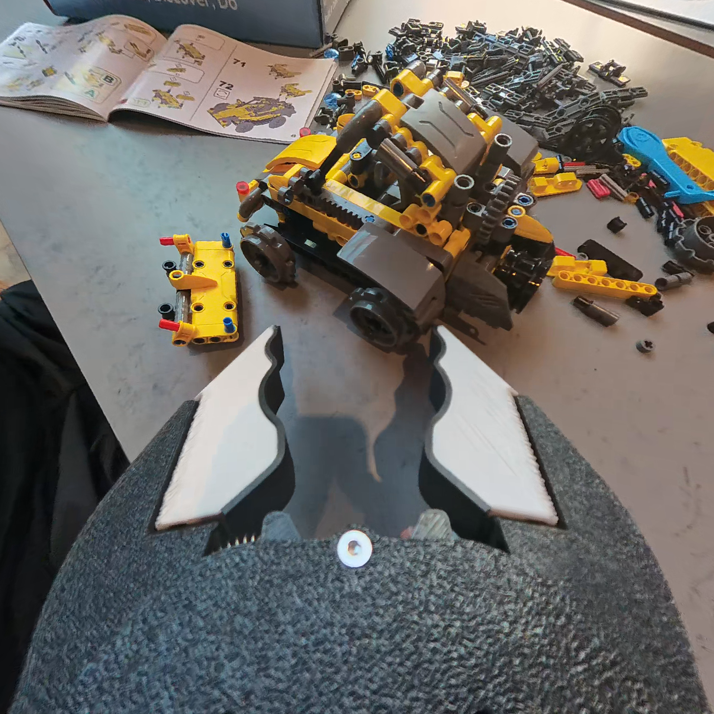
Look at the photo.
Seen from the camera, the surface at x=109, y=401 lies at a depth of seventeen centimetres.
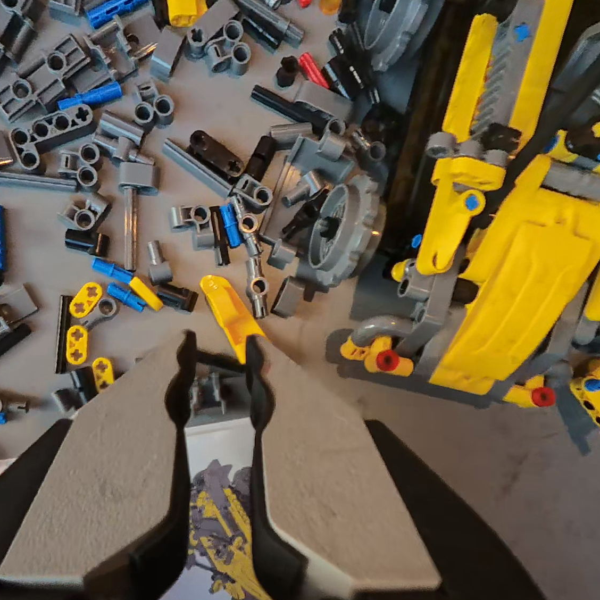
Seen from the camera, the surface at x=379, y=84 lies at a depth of twenty centimetres.
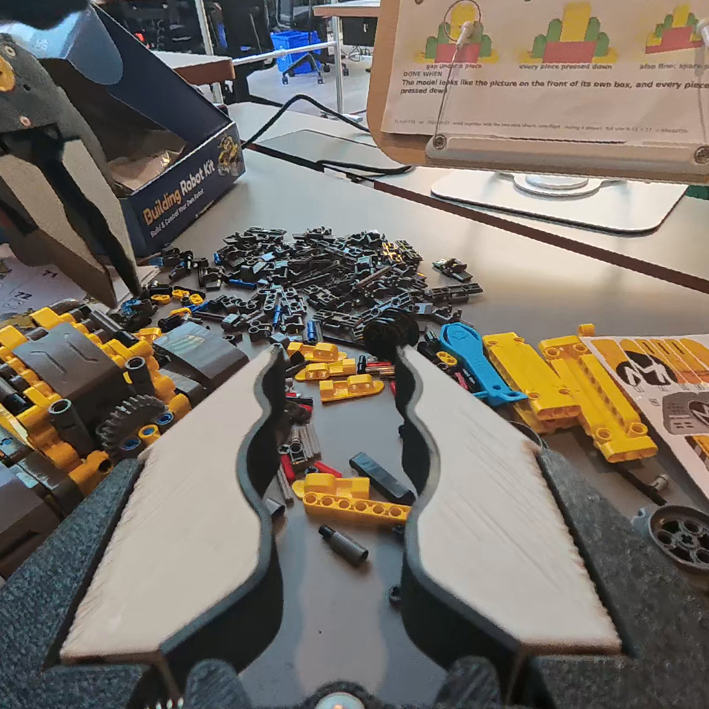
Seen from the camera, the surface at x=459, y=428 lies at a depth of ten centimetres.
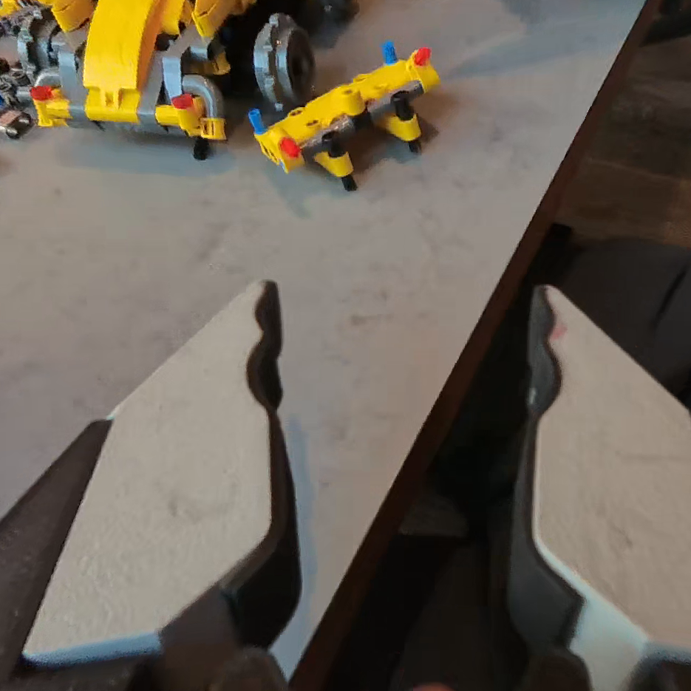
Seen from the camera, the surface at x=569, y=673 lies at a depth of six centimetres.
